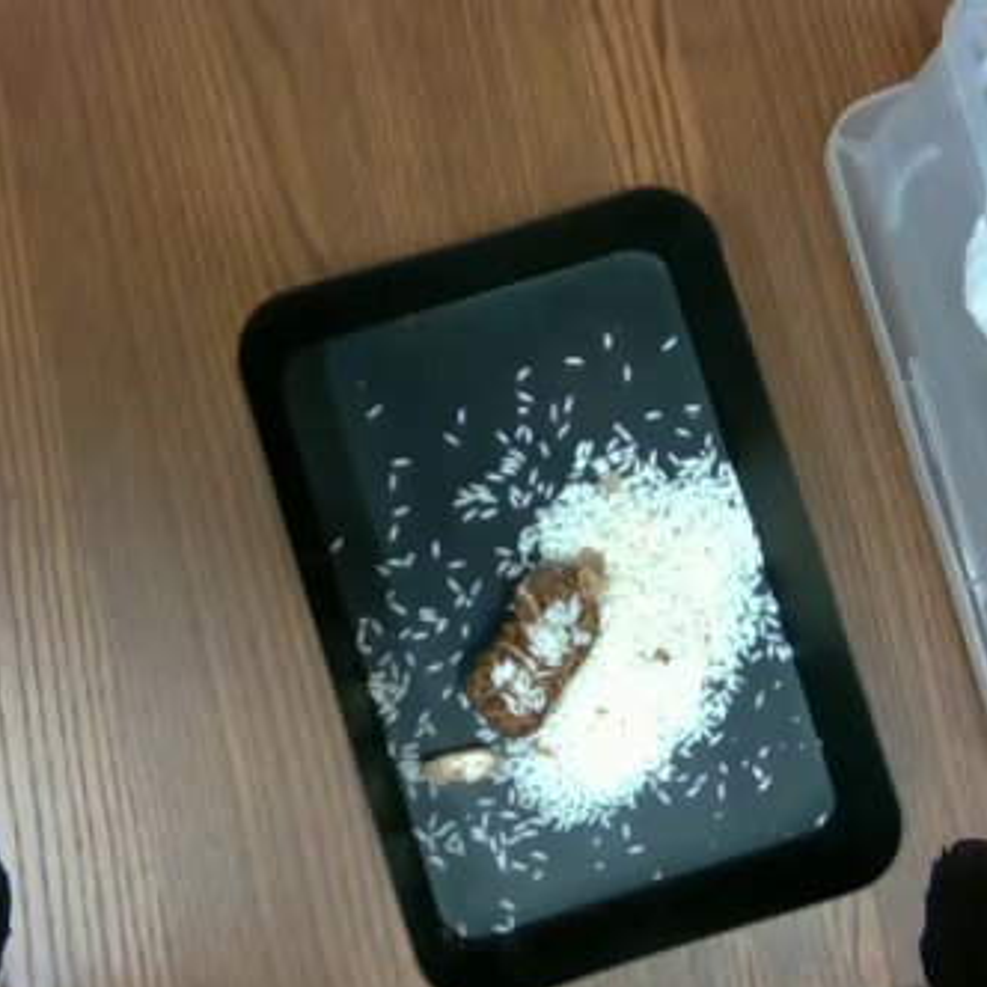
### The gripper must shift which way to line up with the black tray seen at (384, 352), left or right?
I'm going with left.

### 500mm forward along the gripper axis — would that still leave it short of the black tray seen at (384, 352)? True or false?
False.

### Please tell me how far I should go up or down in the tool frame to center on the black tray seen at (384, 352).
The gripper should go 33mm down.

